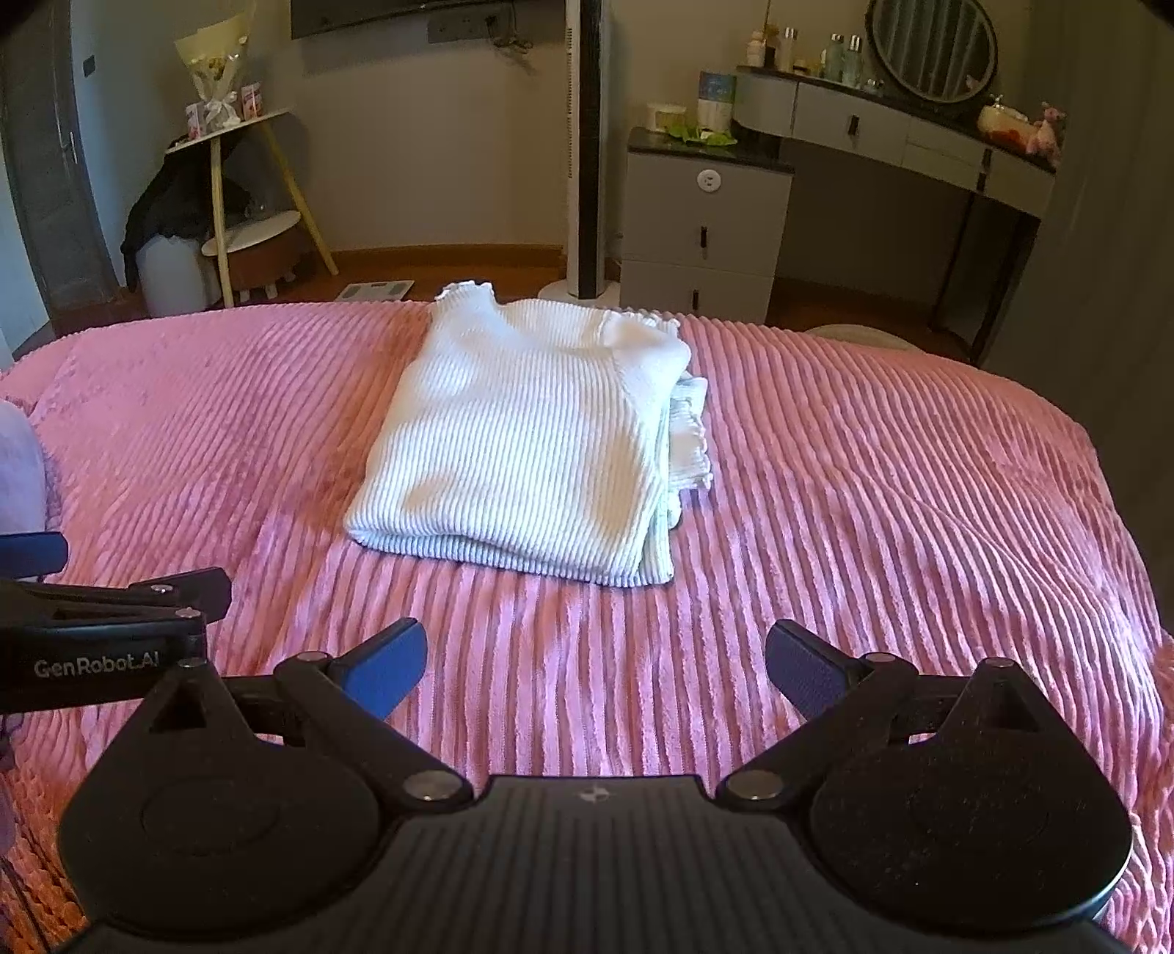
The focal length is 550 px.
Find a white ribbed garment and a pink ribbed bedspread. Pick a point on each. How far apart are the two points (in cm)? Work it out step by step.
White ribbed garment: pixel (544, 439), depth ≈ 30.8 cm
Pink ribbed bedspread: pixel (910, 505), depth ≈ 33.9 cm
Gap in the image plane ≈ 25.0 cm
Depth gap = 33.9 − 30.8 = 3.1 cm
Distance = √(gap in the image plane² + depth gap²) = √(25.0² + 3.1²) = 25.2 cm
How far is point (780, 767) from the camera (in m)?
0.061
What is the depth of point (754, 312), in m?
1.348
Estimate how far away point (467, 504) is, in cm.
27.8
